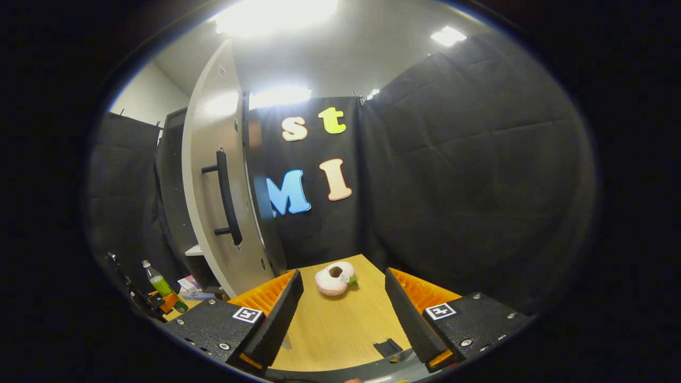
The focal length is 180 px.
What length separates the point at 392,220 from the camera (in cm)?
90.5

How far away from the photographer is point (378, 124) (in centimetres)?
96.1

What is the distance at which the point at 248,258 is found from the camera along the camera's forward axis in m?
0.289

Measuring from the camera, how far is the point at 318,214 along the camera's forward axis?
102.0 cm

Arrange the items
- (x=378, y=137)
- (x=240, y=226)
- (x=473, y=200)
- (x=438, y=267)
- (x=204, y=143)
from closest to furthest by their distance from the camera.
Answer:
(x=204, y=143) < (x=240, y=226) < (x=473, y=200) < (x=438, y=267) < (x=378, y=137)

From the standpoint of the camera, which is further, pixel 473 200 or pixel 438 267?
pixel 438 267

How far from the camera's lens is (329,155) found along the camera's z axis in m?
1.068

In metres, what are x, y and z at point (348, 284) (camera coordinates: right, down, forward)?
(0.031, 0.432, 0.633)

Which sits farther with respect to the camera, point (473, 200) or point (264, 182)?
point (264, 182)

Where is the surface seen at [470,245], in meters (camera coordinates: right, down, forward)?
(0.512, 0.225, 0.503)

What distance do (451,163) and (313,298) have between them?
844 mm

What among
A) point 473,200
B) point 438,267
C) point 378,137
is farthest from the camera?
point 378,137

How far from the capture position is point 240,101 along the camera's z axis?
39.0cm

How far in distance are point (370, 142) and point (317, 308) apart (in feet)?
3.489

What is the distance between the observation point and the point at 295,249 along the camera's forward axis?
0.994 meters

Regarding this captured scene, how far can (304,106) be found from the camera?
108.1 centimetres

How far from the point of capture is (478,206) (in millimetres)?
481

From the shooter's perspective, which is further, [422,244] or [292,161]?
[292,161]

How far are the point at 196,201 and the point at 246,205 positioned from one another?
0.268 metres

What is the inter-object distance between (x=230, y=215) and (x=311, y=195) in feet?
2.780

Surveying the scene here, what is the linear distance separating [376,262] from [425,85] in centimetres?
121.6

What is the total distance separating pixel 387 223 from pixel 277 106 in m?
1.187

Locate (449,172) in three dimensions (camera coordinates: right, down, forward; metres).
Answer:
(0.442, -0.106, 0.588)
